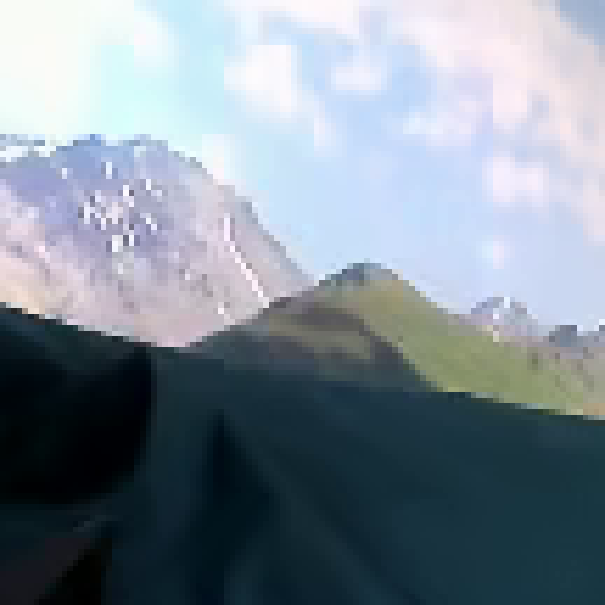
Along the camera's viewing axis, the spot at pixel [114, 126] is 15 inches out.
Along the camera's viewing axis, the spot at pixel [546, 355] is 19 inches out.
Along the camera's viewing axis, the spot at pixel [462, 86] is 18 inches out.
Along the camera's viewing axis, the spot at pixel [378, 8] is 17 inches out.
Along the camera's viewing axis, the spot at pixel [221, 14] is 15 inches out.
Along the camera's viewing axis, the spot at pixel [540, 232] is 18 inches out.
